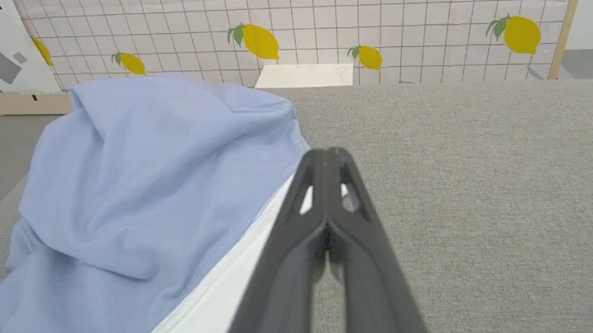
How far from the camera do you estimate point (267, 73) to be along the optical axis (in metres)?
0.951

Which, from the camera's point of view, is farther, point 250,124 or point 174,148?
point 250,124

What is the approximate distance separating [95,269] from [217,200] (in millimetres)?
77

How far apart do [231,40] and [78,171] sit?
74.4 cm

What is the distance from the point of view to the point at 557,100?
1.233 feet

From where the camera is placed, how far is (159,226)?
24.9cm

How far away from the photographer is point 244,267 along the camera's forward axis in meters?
0.248

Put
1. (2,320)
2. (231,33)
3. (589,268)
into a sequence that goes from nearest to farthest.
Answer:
(2,320), (589,268), (231,33)

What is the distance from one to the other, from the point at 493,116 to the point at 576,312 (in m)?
0.194

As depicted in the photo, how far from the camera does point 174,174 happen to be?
0.272 meters

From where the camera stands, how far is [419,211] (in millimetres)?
285

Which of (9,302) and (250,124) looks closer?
(9,302)

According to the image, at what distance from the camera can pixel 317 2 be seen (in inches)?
33.61

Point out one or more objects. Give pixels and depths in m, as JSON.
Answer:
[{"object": "garment", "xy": [147, 212], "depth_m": 0.260}]

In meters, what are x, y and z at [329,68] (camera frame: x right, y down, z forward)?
(0.079, -0.236, 0.935)

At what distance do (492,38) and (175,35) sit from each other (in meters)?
0.733

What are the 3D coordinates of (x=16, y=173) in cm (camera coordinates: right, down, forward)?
(-68.4, 1.5, 99.9)

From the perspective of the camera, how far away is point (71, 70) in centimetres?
105.3
